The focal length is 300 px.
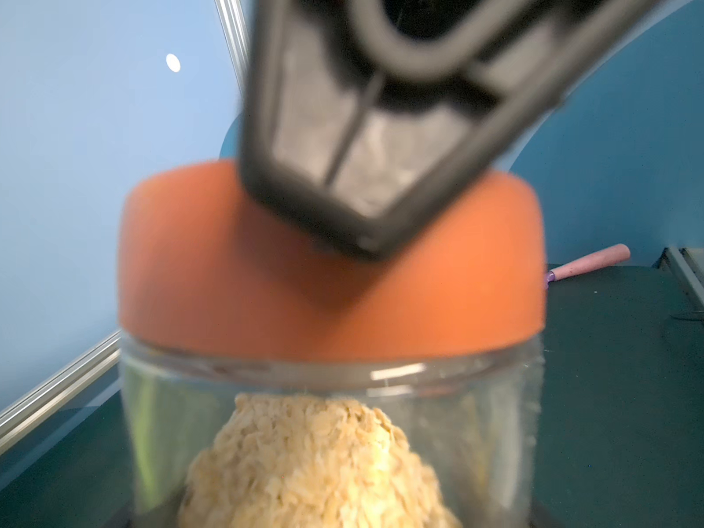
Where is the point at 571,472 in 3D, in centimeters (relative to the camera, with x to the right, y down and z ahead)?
(19.4, 17.5, 27.6)

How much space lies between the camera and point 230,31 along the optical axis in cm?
56.3

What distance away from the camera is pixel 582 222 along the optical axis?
0.546 meters

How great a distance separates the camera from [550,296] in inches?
19.18

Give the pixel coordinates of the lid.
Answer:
(187, 283)

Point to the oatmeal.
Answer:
[315, 465]

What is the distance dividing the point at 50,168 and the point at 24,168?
0.024 meters

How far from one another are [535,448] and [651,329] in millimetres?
253

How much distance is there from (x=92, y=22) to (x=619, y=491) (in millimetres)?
746

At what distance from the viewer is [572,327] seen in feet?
1.398

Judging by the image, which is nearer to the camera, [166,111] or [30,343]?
[30,343]

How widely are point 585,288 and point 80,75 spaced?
76.9 centimetres

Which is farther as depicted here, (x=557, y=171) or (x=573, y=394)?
(x=557, y=171)

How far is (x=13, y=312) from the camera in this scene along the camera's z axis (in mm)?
315

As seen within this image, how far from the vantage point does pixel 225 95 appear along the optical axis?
572 mm

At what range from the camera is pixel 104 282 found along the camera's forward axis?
40.4cm

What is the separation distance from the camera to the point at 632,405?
32.8 cm

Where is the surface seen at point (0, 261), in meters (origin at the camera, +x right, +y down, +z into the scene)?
(-0.409, -0.004, 0.301)

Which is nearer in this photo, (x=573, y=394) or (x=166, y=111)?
(x=573, y=394)
